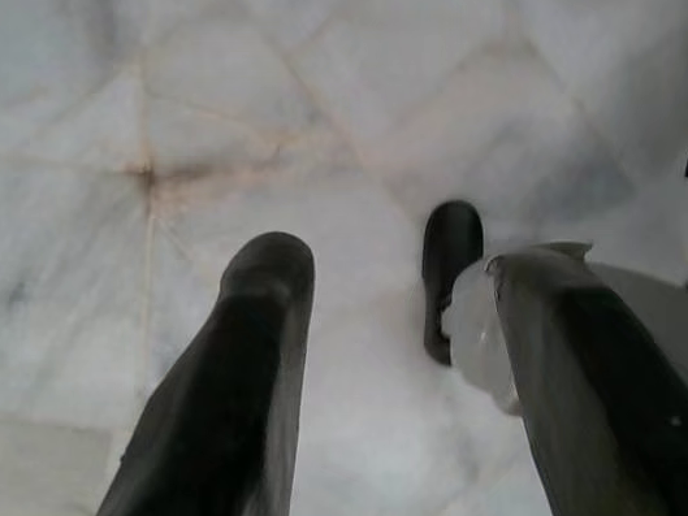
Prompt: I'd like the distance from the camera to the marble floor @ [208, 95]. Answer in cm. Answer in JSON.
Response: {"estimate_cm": 63.1}

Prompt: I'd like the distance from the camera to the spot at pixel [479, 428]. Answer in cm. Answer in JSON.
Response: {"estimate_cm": 64.0}

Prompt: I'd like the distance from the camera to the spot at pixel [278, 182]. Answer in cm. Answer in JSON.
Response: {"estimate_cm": 63.3}

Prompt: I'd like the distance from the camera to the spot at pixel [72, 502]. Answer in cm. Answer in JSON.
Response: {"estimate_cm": 66.7}

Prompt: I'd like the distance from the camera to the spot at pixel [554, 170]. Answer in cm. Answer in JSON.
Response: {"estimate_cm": 62.1}

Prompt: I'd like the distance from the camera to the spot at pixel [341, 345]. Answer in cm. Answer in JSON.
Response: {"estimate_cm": 64.1}

